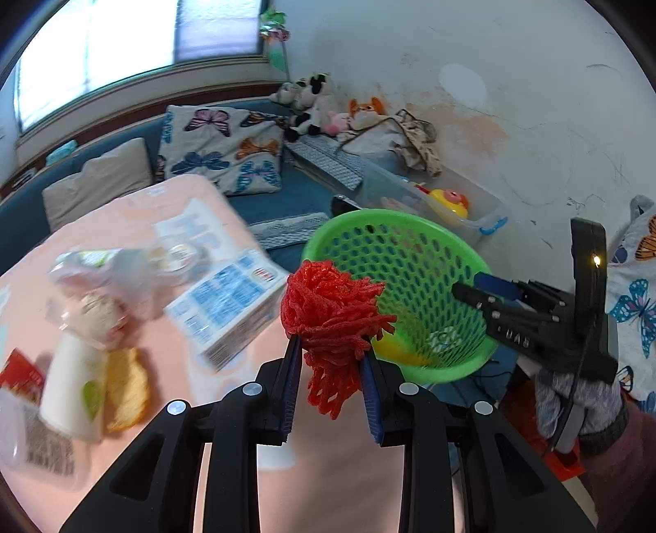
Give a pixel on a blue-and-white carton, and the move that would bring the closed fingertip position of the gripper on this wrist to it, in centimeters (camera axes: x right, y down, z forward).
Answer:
(230, 304), offset (-8.1, -1.4, 7.0)

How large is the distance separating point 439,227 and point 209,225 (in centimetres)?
35.0

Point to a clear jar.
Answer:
(37, 443)

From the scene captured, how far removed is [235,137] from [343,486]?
1186mm

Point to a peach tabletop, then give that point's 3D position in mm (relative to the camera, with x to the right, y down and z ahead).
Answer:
[123,213], at (-373, -119, 339)

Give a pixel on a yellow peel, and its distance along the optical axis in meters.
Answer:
(127, 390), 0.154 meters

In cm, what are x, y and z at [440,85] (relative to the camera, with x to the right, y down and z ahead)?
(40.5, -69.2, 63.9)

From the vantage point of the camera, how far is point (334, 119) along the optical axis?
977 millimetres

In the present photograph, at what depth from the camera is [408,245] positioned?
401 millimetres

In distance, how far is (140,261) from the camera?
0.193m

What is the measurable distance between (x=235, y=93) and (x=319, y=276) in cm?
156.6

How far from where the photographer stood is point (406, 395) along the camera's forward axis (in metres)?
0.073

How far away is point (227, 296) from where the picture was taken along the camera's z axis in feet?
0.671

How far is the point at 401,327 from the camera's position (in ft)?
1.628

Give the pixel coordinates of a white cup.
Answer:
[78,381]

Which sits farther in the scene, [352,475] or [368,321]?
[352,475]

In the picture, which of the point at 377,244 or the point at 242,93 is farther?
the point at 242,93

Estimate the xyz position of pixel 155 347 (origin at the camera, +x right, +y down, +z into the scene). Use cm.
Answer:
(-16.9, 6.7, 20.0)

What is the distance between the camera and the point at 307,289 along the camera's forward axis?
119 millimetres

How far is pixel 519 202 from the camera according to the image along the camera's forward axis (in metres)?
0.615

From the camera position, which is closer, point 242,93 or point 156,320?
point 156,320

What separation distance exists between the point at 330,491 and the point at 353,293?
0.510 ft

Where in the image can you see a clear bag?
(107, 267)
